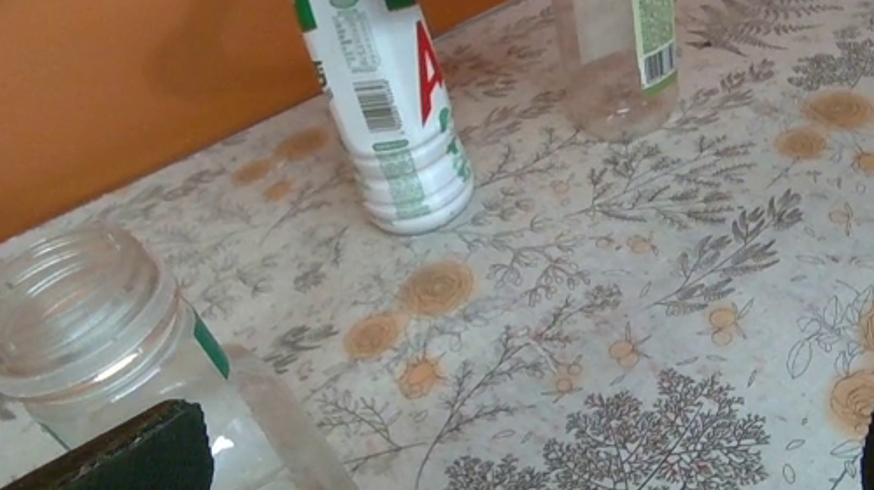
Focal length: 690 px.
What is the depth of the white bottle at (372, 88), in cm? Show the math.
True span: about 5.8 cm
Edges: (331, 104), (440, 65)
Apparent span = sqrt((440 - 331)^2 + (104 - 65)^2) = 116 px
Distance = focal length * true span / apparent span = 690 * 5.8 / 116 = 34.5 cm
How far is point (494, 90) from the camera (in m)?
0.504
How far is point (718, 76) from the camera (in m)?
0.463
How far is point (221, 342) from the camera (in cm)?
35.2
